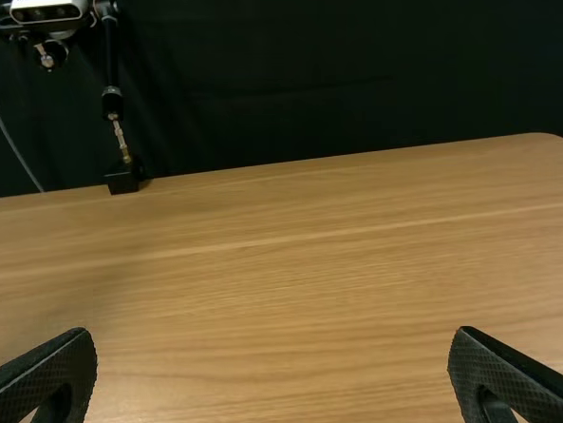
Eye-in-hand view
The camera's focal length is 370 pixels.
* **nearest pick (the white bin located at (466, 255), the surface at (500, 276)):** can't see any white bin
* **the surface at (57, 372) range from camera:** 8 cm
